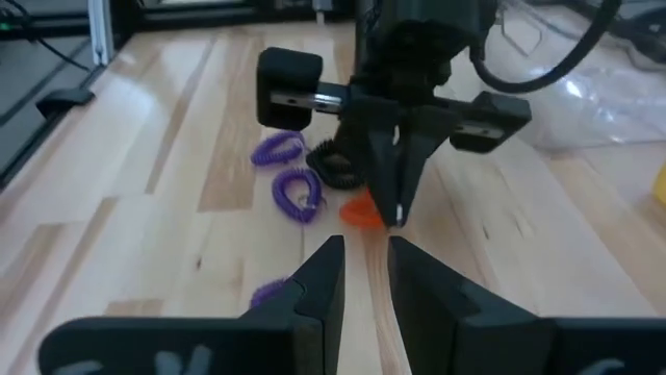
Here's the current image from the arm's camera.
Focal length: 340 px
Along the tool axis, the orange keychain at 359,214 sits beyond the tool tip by 15 cm.
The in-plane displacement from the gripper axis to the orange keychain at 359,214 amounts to 1 cm right and 6 cm down.
